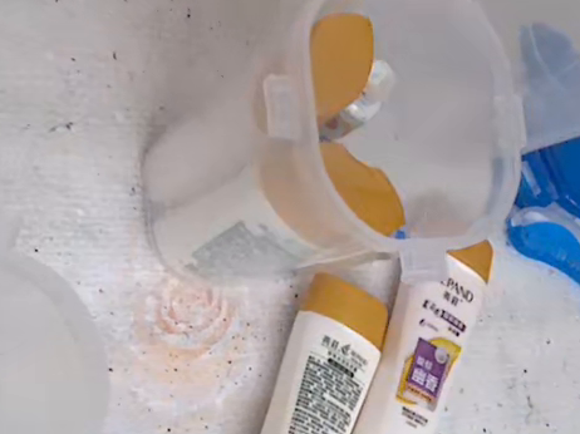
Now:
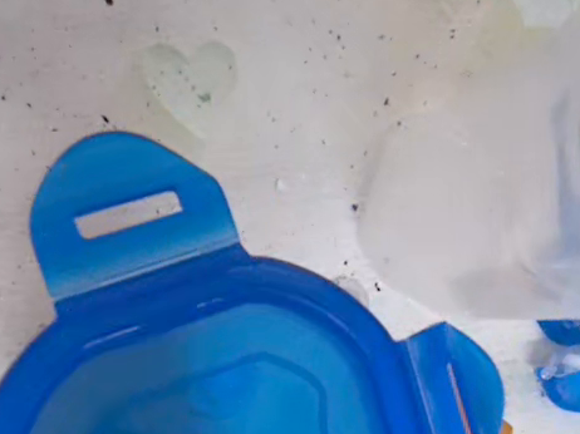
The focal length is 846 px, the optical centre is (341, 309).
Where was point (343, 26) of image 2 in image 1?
out of view
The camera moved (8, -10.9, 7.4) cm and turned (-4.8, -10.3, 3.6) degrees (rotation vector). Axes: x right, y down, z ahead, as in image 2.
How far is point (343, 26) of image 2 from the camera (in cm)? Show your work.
In image 1: out of view, so can't triangulate
Depth ≈ 32.1 cm
